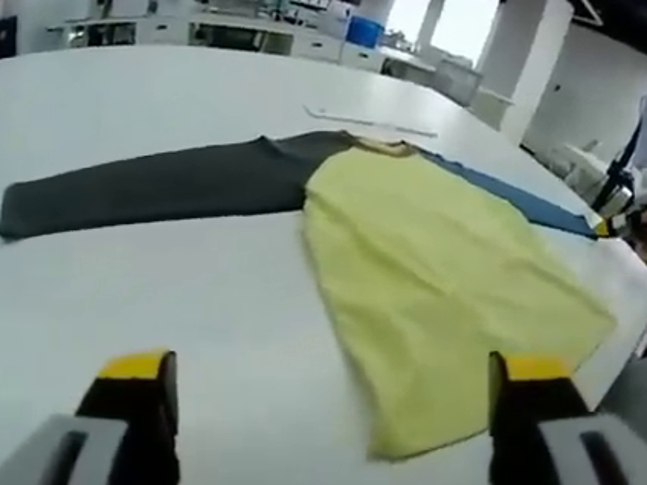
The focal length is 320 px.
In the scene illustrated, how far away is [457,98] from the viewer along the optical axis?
2.488 meters

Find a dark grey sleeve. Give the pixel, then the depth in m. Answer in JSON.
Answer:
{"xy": [156, 180], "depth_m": 0.288}

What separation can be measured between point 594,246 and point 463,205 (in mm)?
347

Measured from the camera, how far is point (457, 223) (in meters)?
0.362

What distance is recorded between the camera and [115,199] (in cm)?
25.4

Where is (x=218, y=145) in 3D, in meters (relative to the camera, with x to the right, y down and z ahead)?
(-0.130, -0.118, 0.370)

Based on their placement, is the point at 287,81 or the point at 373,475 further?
the point at 287,81

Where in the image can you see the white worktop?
(57, 305)

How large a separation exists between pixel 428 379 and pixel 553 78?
5.625 m

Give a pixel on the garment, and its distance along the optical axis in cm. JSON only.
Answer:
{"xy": [438, 260], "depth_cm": 29.9}

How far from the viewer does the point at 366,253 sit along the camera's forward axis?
27.8 cm

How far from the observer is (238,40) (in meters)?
2.747

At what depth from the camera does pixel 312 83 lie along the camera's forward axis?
73.4 centimetres

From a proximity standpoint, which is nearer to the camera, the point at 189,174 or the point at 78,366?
the point at 78,366

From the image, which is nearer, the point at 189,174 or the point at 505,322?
the point at 505,322

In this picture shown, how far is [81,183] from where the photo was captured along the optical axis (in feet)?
0.833

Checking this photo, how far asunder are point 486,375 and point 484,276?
119 mm

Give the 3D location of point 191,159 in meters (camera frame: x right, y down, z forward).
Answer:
(-0.149, -0.092, 0.332)

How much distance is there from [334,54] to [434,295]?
2.487m

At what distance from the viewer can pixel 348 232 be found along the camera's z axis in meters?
0.294
